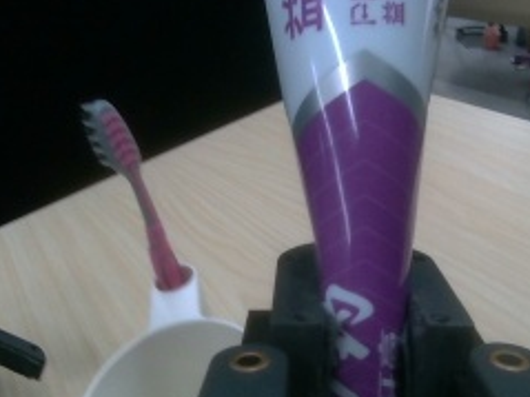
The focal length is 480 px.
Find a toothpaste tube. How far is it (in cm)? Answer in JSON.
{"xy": [362, 145], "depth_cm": 7.5}
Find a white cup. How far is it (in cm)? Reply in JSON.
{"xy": [145, 387], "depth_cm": 21.2}
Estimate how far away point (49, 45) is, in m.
0.588
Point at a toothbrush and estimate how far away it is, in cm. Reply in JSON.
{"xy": [114, 145], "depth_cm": 18.9}
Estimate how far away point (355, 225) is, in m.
0.077
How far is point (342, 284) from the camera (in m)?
0.078
